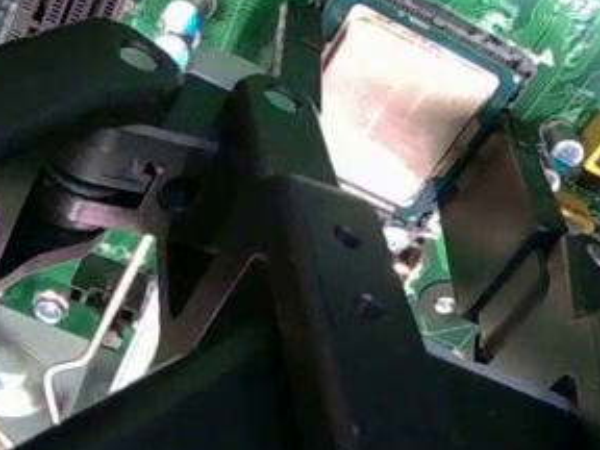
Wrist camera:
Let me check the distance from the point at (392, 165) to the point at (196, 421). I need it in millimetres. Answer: Around 97 mm
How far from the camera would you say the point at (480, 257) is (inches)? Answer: Around 5.4 in
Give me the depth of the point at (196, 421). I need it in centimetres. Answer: Around 7.0 cm
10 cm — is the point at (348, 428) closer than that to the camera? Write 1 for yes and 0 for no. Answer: 1
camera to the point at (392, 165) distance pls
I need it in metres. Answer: Around 0.158 m
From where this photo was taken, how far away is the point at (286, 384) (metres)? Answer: Around 0.077 m
